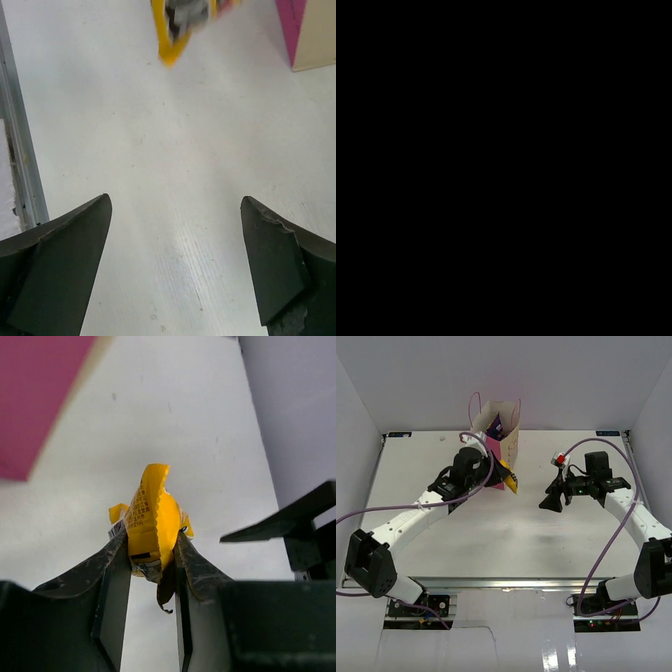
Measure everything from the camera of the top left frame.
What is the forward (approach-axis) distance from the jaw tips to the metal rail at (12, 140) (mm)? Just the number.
213
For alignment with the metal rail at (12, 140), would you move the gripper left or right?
left
